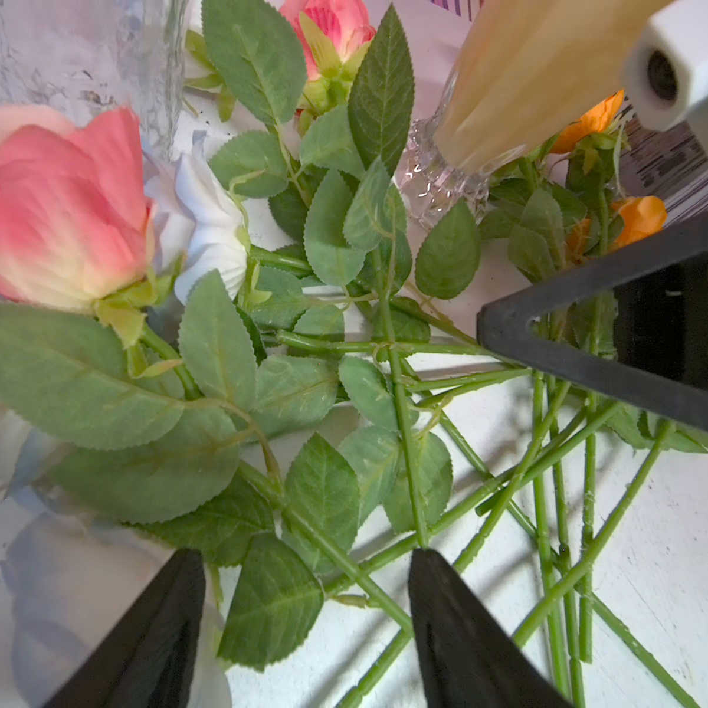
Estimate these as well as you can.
### What 3D move, in the hand's own frame, puts the fingertips on the thin green stem at (606, 613)? Tell me briefly.
Travel 6.6 inches right, 5.2 inches down and 2.8 inches forward.

### What 3D move, in the hand's own frame, puts the fingertips on the soft orange rose at (39, 219)? Tell me briefly.
Travel 2.7 inches left, 2.7 inches up and 1.8 inches forward.

